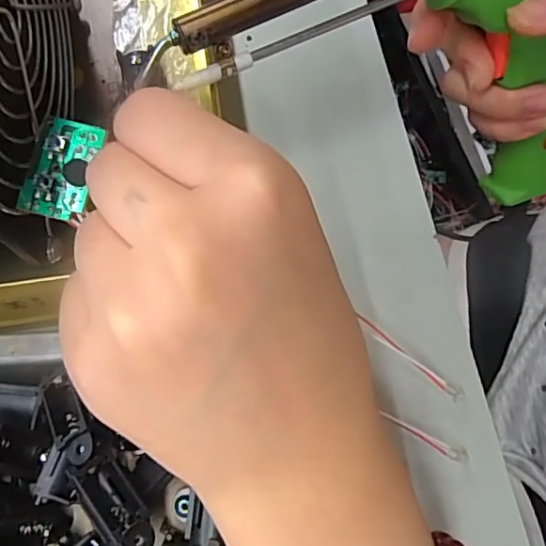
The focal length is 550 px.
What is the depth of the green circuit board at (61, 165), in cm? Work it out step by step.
Opposite edges: (74, 120), (48, 218)
Real span ≈ 2.9 cm
Span in pixels = √((74 − 48)² + (218 − 120)²) = 101 px
Depth = focal length × real span ÷ span in pixels = 550 × 2.9 ÷ 101 = 15.8 cm
